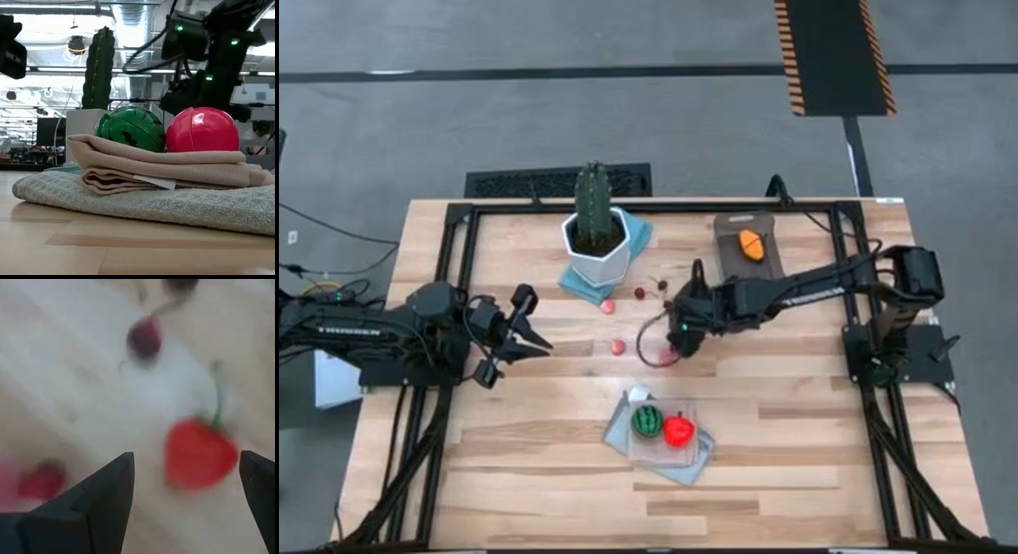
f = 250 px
| Wrist-cam up/down from the tool axis toward the dark cherry at <145, 339> | up |
| the dark cherry at <145, 339> lateral displacement relative to the gripper | 2.2 centimetres left |
| remaining stroke from the jaw tips to the dark cherry at <145, 339> | 5.6 centimetres |
